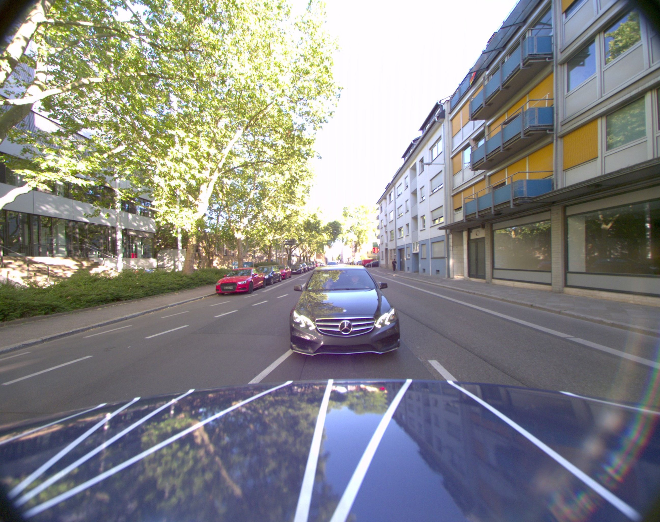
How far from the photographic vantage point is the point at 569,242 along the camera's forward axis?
343 inches

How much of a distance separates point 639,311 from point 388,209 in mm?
32111

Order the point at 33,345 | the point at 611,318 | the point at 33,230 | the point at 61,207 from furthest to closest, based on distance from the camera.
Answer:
the point at 61,207, the point at 33,230, the point at 611,318, the point at 33,345

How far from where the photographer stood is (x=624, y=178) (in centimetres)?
604

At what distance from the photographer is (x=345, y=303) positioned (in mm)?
4181

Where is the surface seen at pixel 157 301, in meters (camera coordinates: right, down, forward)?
(-8.12, 1.76, 10.83)

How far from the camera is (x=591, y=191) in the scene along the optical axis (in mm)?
6970

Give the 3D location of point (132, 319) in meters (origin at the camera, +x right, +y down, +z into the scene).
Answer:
(-6.54, 1.84, 7.61)

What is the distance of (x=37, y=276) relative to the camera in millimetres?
12084

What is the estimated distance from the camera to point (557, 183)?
8845 millimetres

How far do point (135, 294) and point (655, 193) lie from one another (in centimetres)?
1828

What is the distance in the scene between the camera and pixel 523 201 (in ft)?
29.7

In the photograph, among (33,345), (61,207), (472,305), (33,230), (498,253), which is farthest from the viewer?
(61,207)

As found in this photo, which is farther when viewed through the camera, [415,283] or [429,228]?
[429,228]

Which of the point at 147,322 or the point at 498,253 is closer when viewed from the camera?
the point at 147,322

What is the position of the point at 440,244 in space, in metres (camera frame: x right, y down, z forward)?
(9.03, -1.57, 19.24)

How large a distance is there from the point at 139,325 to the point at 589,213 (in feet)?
49.6

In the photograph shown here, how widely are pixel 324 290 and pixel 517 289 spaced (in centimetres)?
1054

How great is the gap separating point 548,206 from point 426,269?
42.9 feet

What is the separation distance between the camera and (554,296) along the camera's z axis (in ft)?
29.9

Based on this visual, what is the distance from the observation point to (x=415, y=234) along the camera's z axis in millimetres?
24874

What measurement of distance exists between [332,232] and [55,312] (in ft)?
153

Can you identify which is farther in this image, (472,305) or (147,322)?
(472,305)
